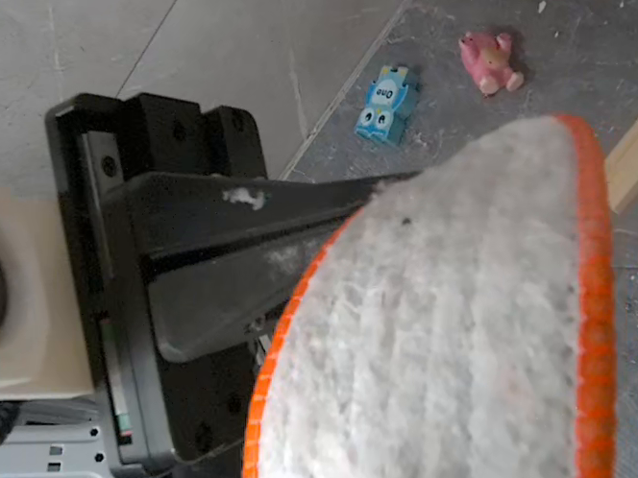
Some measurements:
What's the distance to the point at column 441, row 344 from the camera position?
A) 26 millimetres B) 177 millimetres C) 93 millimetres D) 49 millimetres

C)

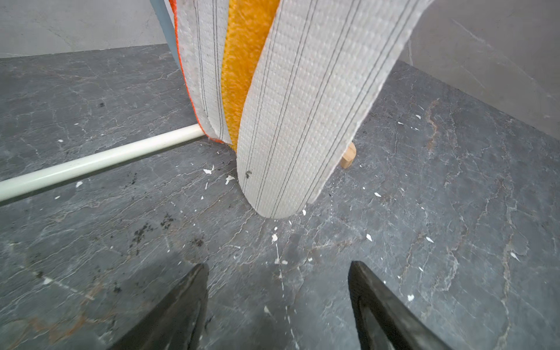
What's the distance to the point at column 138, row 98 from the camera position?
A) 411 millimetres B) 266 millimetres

B)

